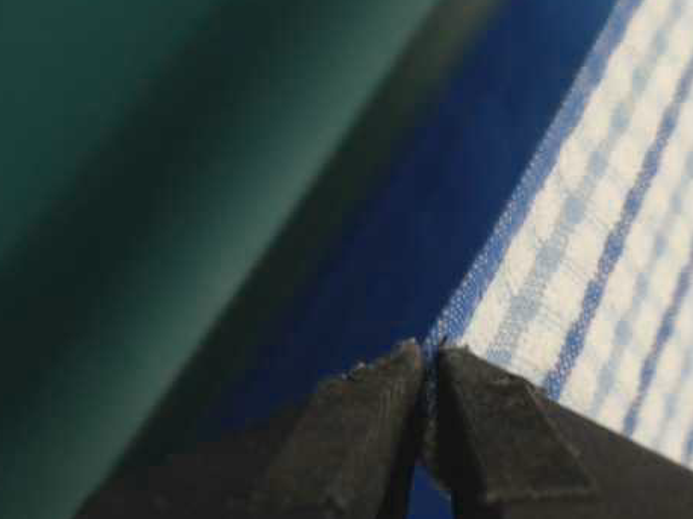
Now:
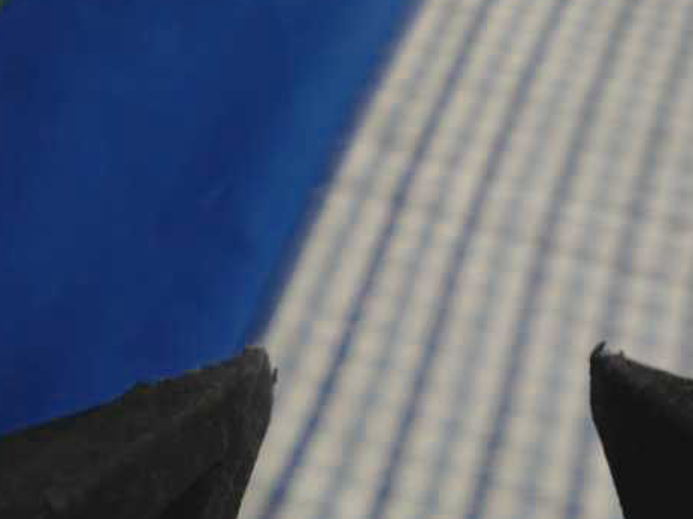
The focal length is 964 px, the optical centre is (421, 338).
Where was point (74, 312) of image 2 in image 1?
hidden
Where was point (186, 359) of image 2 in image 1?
hidden
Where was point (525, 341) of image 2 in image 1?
out of view
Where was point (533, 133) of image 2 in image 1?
out of view
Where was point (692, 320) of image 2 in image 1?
out of view
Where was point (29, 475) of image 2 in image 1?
on the gripper
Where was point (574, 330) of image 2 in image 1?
out of view
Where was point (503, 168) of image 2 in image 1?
out of view
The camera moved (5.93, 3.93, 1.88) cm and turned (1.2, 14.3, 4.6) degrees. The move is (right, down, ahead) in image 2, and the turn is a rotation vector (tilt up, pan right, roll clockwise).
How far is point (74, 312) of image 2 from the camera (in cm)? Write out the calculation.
Match in image 1: hidden, so can't triangulate
Depth ≈ 30.9 cm
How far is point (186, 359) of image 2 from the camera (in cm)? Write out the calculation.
Match in image 1: hidden, so can't triangulate
Depth ≈ 30.1 cm
